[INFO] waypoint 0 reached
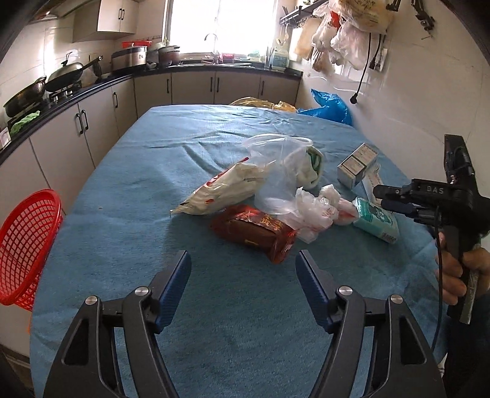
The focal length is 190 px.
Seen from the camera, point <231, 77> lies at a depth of 50 in.
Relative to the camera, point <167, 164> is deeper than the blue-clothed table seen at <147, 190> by 2 in.
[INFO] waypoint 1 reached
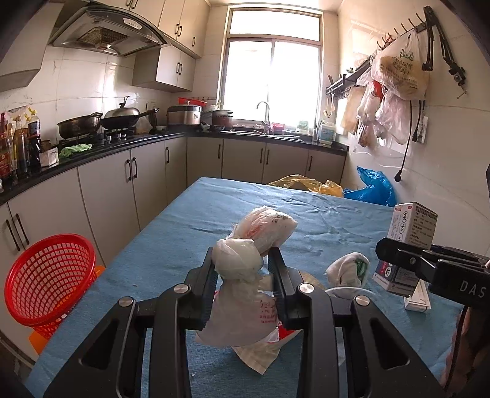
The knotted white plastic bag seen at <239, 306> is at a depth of 3 in.
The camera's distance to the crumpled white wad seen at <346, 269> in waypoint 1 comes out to 8 in.
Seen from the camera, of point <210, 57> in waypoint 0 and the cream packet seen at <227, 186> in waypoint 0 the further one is point <210, 57> in waypoint 0.
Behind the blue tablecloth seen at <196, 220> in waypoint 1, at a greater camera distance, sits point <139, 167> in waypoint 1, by 28 in.
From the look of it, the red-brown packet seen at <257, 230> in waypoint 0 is 6 in from the camera.
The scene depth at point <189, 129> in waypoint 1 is 64 in.
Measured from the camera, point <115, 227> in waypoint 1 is 35 in away.
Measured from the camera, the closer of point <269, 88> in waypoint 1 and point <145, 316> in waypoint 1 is point <145, 316> in waypoint 1.
